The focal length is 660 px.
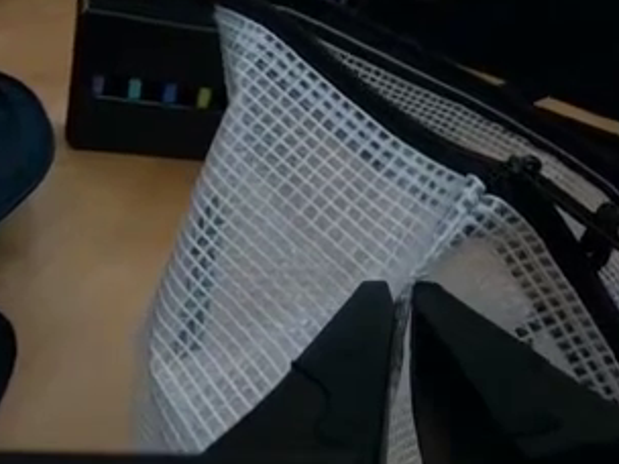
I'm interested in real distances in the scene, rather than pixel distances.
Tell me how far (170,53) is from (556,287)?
1.232 feet

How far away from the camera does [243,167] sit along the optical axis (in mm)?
143

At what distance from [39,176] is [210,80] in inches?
6.63

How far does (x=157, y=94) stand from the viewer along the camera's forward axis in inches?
17.88

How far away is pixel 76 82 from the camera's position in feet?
1.42

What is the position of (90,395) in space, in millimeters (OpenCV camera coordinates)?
(-101, 75, 311)

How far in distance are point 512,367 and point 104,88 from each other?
416 millimetres

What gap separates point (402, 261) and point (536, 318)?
25 millimetres

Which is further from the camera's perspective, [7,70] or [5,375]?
[7,70]

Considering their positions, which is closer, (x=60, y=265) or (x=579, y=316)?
(x=579, y=316)

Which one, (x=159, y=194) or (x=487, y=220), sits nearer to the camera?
(x=487, y=220)

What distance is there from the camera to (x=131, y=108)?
455 millimetres

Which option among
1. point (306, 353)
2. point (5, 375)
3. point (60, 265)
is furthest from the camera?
point (60, 265)

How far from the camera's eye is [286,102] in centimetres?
13.8

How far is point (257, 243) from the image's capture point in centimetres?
14.1

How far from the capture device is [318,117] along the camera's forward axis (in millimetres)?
134

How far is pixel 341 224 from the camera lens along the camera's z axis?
0.13 meters

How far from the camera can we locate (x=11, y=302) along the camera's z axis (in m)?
0.34

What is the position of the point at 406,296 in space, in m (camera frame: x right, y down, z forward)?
(0.015, 0.010, 0.101)

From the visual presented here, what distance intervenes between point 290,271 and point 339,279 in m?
0.01

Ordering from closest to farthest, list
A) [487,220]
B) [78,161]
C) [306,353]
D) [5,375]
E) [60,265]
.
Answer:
1. [306,353]
2. [487,220]
3. [5,375]
4. [60,265]
5. [78,161]

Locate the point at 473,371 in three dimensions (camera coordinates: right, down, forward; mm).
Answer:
(18, 15, 72)

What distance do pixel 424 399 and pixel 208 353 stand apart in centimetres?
6.6
